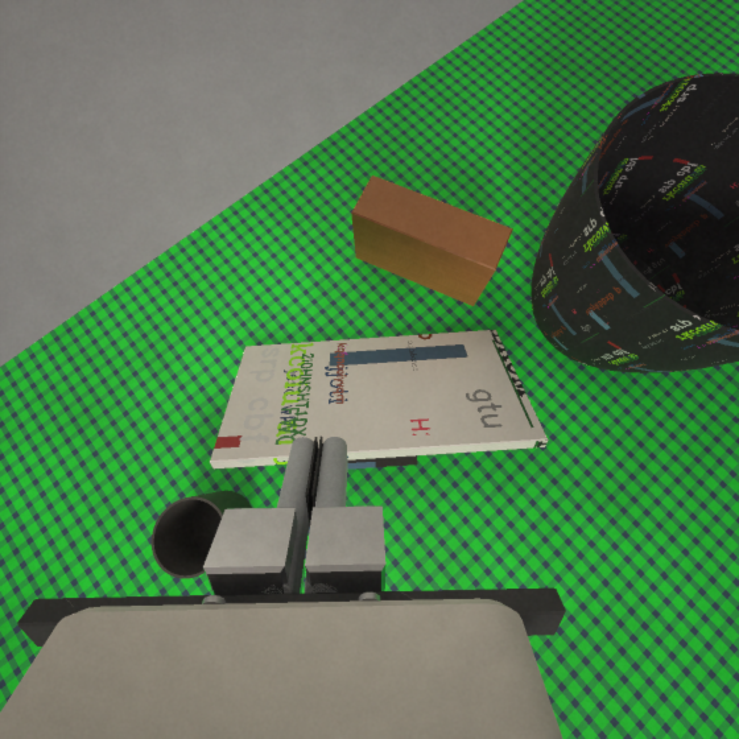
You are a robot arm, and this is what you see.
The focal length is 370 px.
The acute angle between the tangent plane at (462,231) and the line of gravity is 90°.
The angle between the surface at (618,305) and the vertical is 2°.
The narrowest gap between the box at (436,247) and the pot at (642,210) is 1.8 cm.
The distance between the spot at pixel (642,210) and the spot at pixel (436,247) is 14.3 cm.
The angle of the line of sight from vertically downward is 14°.
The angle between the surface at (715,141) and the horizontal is 87°.
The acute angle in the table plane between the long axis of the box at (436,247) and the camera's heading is 60°.
